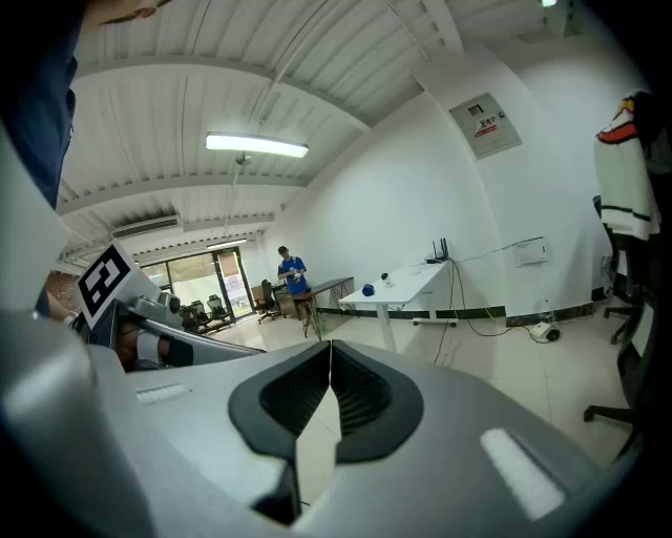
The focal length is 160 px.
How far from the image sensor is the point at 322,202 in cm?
306.9

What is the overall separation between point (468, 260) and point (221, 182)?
3505 millimetres

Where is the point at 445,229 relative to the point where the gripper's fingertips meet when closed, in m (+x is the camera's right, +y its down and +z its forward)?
(1.257, -0.428, 1.432)

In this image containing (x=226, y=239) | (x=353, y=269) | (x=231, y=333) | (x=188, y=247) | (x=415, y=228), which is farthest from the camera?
(x=226, y=239)

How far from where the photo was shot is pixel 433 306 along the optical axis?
1.755m

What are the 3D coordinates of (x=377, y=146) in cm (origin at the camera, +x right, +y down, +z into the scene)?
(59.9, -159.7, 184.7)

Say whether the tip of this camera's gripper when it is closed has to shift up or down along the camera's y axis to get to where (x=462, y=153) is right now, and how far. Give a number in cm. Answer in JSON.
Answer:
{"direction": "up", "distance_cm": 114.9}

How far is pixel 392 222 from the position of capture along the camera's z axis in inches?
80.74

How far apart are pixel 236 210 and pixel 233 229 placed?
1.193 meters

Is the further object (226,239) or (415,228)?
(226,239)

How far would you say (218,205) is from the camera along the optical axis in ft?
9.120

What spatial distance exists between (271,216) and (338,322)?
10.983 feet

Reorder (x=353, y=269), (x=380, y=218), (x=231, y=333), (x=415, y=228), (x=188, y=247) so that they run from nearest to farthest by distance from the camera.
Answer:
(x=415, y=228) < (x=380, y=218) < (x=353, y=269) < (x=231, y=333) < (x=188, y=247)

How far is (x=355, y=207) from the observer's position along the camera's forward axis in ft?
8.129

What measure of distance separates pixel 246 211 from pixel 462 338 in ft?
15.064

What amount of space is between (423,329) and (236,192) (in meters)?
3.756

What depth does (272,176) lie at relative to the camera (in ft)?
8.569

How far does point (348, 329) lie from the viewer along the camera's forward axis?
2.269 metres

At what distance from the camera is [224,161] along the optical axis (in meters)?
1.800

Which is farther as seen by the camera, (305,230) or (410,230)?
(305,230)

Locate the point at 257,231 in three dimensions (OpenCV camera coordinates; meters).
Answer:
(-2.637, -1.094, 5.151)

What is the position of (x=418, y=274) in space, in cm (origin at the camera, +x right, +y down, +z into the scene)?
(70.1, 9.6, 122.1)

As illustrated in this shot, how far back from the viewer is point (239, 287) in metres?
4.656

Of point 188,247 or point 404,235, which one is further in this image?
point 188,247

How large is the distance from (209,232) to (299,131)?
3699 mm

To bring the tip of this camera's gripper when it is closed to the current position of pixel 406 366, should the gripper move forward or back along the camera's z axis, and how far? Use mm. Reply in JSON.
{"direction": "back", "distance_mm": 41}

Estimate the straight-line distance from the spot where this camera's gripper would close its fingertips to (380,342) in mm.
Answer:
1899
